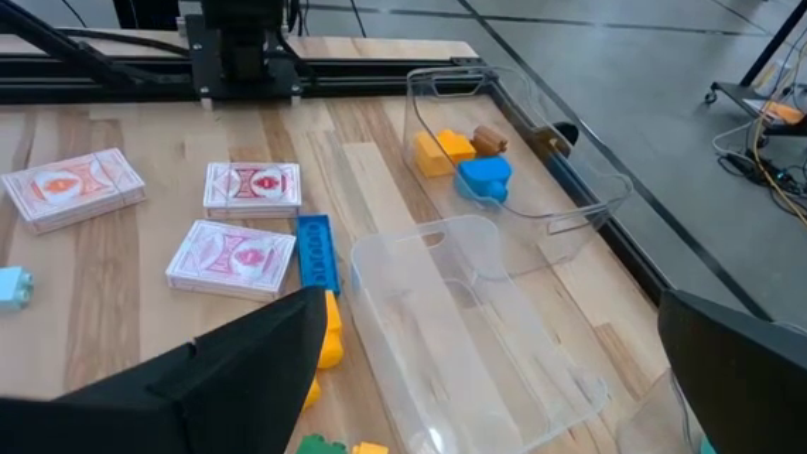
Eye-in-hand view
> Which way is the small blue toy @ (20, 280) from the fingertips, left or right, and how far? A rough figure will do. Reply in plain English.
Something like 34 cm to the left.
> remaining TCP advance to the small blue toy @ (20, 280)? A rough figure will do. Reply in plain English.
I'd say 22 cm.
